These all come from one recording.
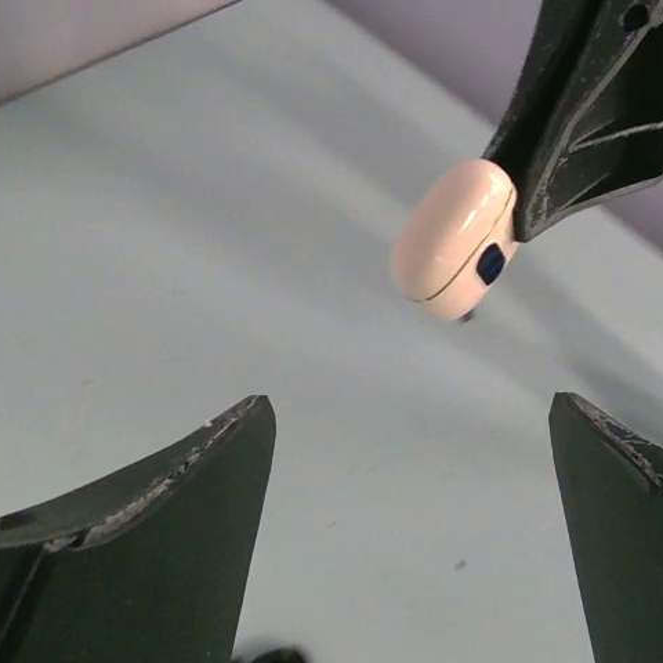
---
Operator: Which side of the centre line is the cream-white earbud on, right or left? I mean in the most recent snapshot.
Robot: right
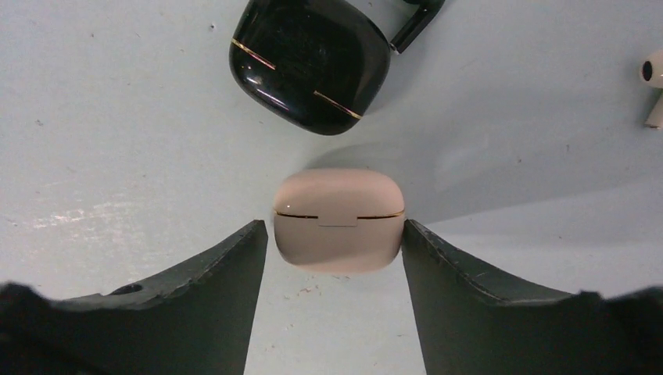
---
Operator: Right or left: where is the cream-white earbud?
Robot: right
